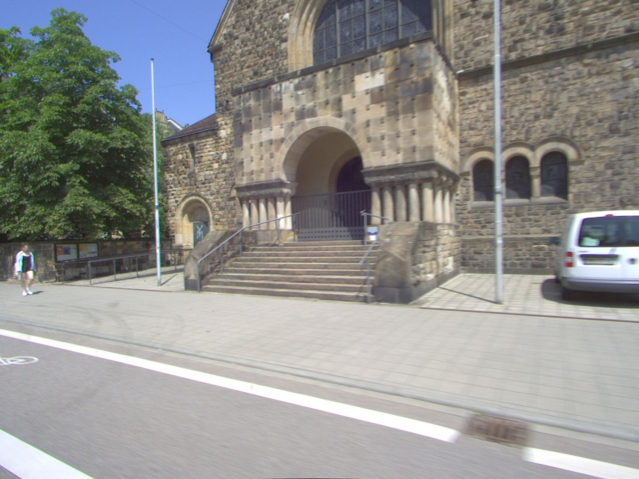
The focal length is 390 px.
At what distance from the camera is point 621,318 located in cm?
700

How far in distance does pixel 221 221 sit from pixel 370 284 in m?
12.1

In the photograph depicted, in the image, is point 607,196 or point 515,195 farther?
point 515,195

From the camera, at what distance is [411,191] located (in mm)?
11429

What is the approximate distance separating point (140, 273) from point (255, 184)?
777 centimetres

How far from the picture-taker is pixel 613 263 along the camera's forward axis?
7713 mm

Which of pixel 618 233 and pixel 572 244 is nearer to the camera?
pixel 572 244

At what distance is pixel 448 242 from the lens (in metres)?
12.3

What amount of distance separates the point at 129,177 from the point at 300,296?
1311cm

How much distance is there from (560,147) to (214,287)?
11574mm

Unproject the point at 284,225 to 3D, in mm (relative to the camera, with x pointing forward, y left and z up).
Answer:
(13799, 1246, 459)

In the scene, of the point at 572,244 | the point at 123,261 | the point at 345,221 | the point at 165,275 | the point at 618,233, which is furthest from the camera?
the point at 123,261

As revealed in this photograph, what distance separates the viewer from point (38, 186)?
15.6m

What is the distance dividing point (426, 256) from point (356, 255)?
2.19 metres

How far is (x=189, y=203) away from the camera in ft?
69.6

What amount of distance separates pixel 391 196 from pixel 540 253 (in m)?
5.32

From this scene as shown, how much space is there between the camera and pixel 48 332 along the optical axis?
7.32 meters

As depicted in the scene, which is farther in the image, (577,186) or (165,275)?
(165,275)

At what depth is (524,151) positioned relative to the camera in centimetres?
1309

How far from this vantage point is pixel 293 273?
1146 cm

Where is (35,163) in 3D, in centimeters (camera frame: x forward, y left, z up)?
(1603, 1179, 302)

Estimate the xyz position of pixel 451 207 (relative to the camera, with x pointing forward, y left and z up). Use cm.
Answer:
(1394, -465, 108)

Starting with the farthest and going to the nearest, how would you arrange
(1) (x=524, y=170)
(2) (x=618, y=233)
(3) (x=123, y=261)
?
(3) (x=123, y=261), (1) (x=524, y=170), (2) (x=618, y=233)
